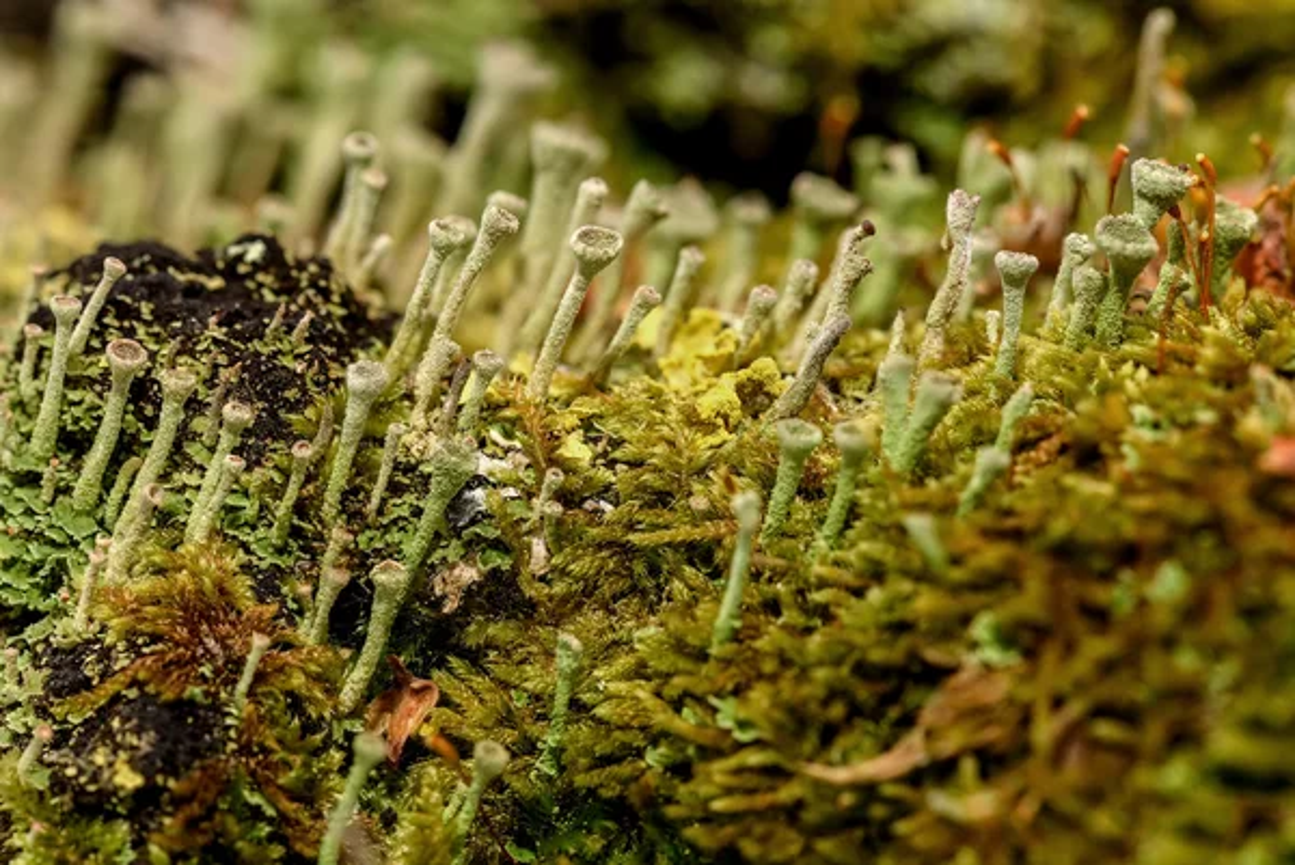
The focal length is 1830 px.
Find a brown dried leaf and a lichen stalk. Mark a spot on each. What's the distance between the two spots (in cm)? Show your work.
Brown dried leaf: pixel (402, 708), depth ≈ 14.9 cm
Lichen stalk: pixel (952, 277), depth ≈ 15.4 cm
Difference across the image ≈ 5.8 cm
Depth difference = 15.4 - 14.9 = 0.5 cm
Distance = √(difference across the image² + depth difference²) = √(5.8² + 0.5²) = 5.8 cm
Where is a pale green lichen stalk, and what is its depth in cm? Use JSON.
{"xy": [573, 298], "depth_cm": 15.5}
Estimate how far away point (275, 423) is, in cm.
15.5
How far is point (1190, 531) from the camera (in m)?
0.13
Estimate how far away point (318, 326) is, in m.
0.16
